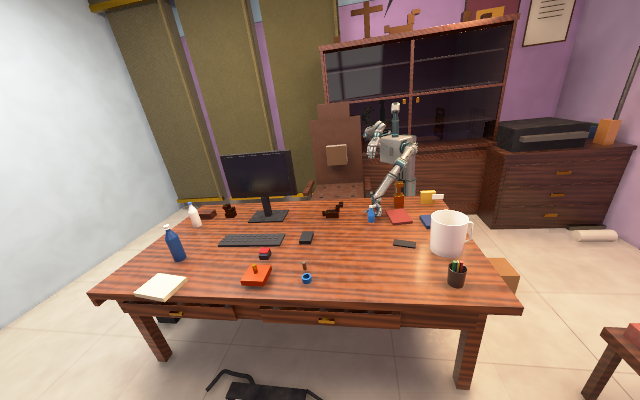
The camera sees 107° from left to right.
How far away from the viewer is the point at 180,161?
12.985ft

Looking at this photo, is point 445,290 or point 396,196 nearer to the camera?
point 445,290

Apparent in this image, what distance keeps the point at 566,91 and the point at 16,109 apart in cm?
611.9

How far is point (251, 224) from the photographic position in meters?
1.929

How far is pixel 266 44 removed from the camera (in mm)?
3054

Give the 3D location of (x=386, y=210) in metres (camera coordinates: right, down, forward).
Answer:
(0.515, 0.081, 1.833)

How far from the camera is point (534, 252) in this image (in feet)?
7.651

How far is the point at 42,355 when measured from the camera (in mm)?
1916

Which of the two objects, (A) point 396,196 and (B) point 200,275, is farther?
(A) point 396,196

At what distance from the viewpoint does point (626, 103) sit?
2.259 metres

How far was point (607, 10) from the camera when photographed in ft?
7.846

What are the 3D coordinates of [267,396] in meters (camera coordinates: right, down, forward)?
(-0.320, 1.197, 1.442)

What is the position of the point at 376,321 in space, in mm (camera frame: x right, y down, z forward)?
(271, 582, 1134)

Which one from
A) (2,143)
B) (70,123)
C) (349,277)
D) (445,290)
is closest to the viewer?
(445,290)

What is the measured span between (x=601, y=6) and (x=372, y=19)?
2.325 meters

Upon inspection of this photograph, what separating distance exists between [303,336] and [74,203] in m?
3.151

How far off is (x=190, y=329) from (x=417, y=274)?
1.891 meters

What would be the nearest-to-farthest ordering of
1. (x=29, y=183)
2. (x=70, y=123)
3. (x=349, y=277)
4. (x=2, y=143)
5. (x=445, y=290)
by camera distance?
1. (x=445, y=290)
2. (x=349, y=277)
3. (x=2, y=143)
4. (x=29, y=183)
5. (x=70, y=123)

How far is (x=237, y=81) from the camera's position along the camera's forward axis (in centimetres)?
329.5

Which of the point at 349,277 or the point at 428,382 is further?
the point at 428,382

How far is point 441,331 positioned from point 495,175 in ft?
6.029

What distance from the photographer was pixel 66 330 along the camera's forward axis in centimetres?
212.3

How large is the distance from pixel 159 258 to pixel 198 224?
41.5 cm
